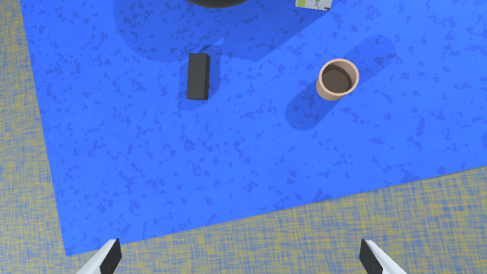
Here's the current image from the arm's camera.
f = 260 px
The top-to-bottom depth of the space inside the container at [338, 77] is 37mm.
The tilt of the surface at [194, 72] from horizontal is 0 deg.
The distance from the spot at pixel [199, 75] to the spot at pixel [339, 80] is 158mm.
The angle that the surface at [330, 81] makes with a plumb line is 90 deg.
